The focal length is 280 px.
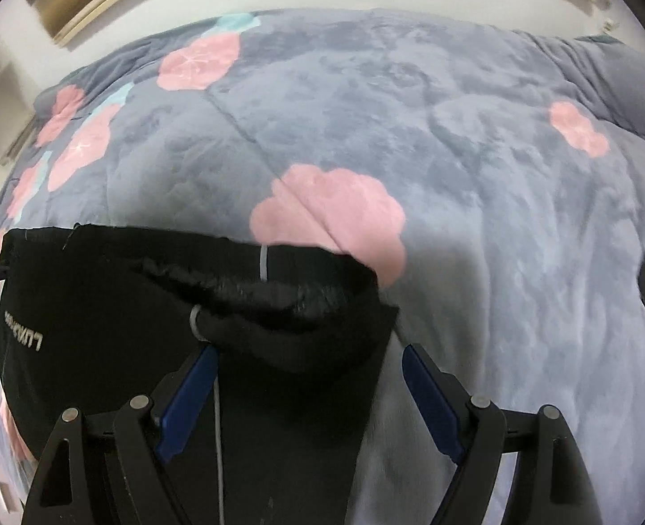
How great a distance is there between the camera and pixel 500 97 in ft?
0.92

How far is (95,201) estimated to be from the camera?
12.19 inches

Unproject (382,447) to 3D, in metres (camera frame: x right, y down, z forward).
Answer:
(0.048, 0.145, 0.177)

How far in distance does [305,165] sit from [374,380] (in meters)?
0.22

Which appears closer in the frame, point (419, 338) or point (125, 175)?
point (419, 338)

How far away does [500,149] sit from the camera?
0.26 metres

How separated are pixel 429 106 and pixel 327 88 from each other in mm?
136

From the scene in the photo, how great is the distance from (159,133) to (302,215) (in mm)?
291

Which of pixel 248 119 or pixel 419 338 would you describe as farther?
pixel 248 119

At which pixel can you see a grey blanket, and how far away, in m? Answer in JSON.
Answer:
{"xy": [469, 161], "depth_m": 0.257}

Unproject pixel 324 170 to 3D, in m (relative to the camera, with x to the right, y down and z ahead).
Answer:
(0.002, -0.094, 0.272)

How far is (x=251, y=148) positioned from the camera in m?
0.29

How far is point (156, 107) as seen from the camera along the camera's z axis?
1.204 ft

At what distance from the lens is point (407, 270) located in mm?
227

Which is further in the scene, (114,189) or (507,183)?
(114,189)

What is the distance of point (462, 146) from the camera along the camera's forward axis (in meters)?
0.26

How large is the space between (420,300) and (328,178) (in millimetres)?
148

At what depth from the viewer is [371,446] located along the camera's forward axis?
7.03 inches
